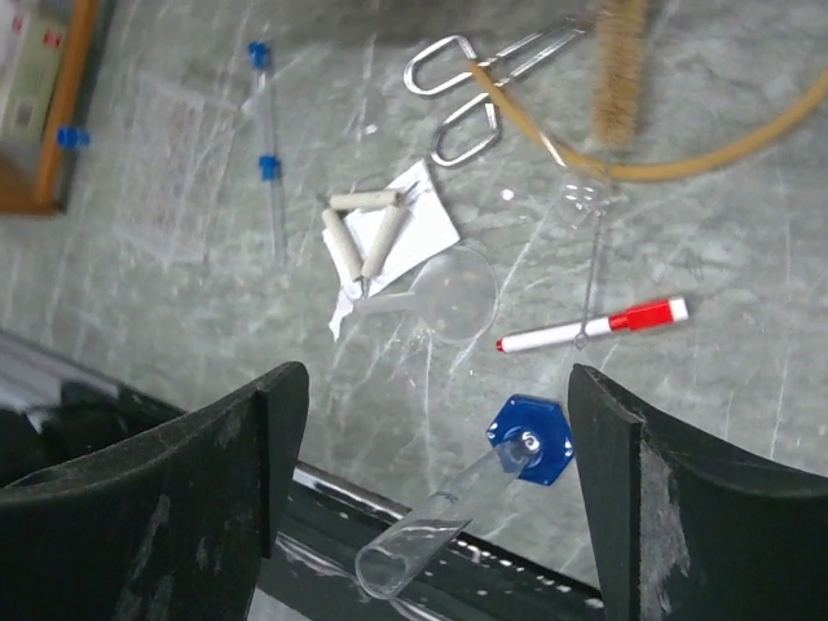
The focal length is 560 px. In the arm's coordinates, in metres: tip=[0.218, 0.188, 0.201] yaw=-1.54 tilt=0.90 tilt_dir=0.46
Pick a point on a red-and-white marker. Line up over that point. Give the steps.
Red-and-white marker: pixel (656, 313)
Going straight down, the gripper lands at: (604, 320)
Error right in the image ≈ 0.028 m
Error up in the image ≈ 0.005 m
Image right, in the arm's axes = (cos(yaw), sin(yaw)) = (cos(-1.54), sin(-1.54)) = (0.031, -1.000)
Image up, in the arm's axes = (-sin(yaw), cos(yaw)) = (1.000, 0.031)
Move = error right × image right + error up × image up = 0.028 × (0.031, -1.000) + 0.005 × (1.000, 0.031) = (0.006, -0.028) m
New position = tip + move = (0.218, 0.188) + (0.006, -0.028) = (0.224, 0.160) m
Length of the move = √(0.006² + (-0.028)²) = 0.029 m
Lined up already (within 0.02 m)? 0.029 ≥ 0.02, so no
